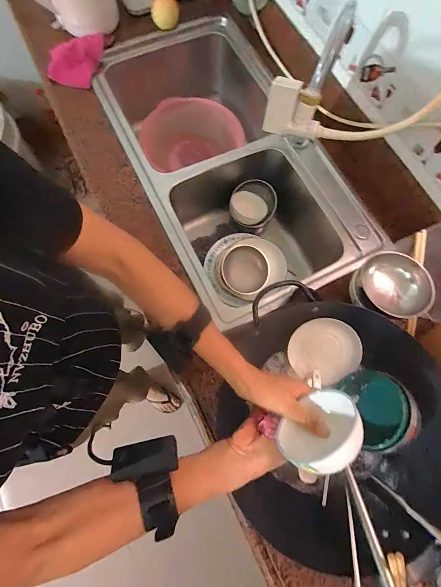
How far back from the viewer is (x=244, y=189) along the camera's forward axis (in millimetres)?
748

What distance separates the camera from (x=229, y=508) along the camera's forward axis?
161.6cm

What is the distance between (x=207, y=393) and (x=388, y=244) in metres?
0.471

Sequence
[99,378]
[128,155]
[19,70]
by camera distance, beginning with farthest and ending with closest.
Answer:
[19,70]
[128,155]
[99,378]

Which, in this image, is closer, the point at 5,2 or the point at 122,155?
the point at 122,155

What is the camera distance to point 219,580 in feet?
4.360

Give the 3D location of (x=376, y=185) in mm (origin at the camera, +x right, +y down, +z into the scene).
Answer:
(349, -241, 621)

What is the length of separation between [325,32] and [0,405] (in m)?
0.863

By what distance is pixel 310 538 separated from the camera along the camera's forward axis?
0.386 meters

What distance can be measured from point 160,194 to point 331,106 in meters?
0.436

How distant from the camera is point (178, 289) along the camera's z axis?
34.9 centimetres

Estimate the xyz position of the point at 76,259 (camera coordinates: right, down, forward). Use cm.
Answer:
(-15.4, -3.6, 29.8)

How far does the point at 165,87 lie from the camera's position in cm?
84.7

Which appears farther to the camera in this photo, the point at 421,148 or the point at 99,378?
the point at 421,148

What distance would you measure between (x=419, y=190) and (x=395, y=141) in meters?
0.107

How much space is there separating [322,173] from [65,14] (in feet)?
2.647

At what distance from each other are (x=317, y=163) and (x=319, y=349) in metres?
0.431

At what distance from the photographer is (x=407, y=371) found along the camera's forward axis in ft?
1.527

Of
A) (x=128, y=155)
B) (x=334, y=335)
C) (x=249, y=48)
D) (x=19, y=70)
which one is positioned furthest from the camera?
(x=19, y=70)

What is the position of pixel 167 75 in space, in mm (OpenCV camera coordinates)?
(-157, -645, 821)

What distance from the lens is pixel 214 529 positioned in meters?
1.548

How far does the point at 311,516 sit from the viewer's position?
0.419 metres

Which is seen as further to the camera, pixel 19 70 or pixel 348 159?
pixel 19 70
